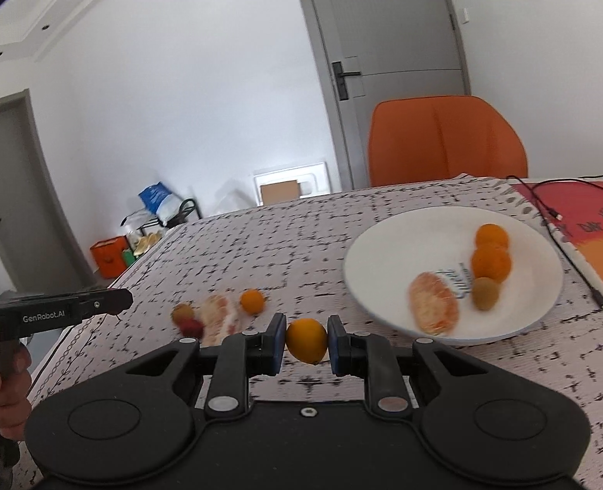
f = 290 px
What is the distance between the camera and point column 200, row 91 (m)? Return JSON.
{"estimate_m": 1.60}
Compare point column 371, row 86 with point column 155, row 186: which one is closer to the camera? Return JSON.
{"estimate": "point column 371, row 86"}
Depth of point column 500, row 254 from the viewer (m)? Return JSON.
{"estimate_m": 0.21}
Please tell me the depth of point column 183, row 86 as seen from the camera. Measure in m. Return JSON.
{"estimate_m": 1.59}
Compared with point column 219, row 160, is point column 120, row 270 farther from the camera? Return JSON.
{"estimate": true}
